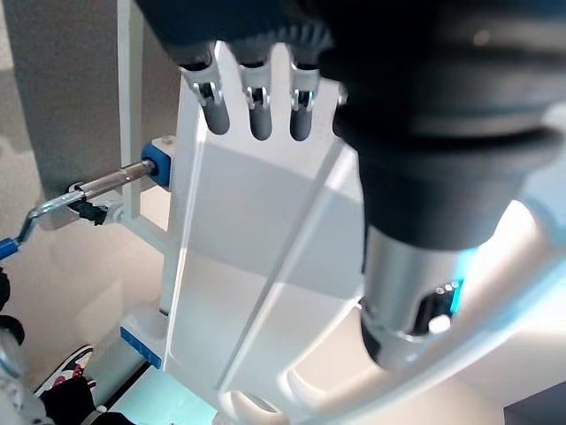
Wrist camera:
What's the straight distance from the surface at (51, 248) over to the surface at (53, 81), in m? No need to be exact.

0.36

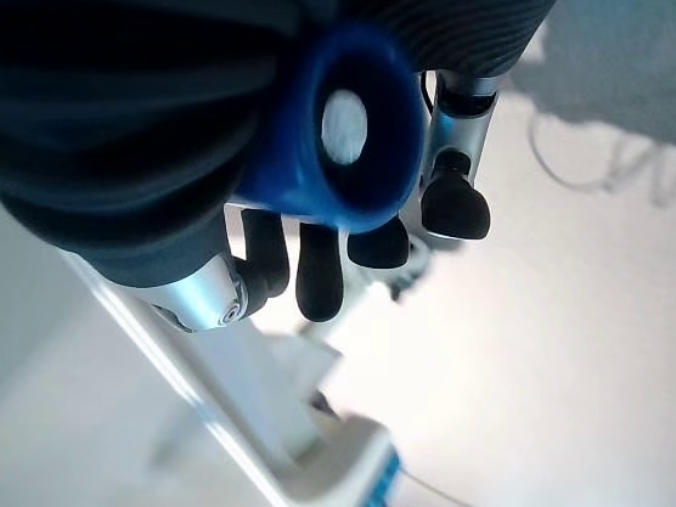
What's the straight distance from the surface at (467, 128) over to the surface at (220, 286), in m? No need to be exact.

0.10

